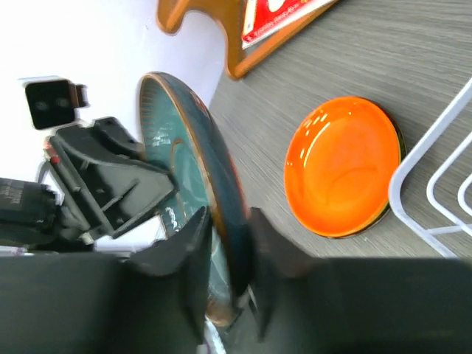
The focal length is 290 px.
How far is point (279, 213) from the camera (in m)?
0.42
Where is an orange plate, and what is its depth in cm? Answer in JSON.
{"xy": [343, 158], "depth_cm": 32.6}
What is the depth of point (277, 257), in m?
0.08
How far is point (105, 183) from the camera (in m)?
0.23
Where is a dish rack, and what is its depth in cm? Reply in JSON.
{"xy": [397, 208], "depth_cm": 16.9}
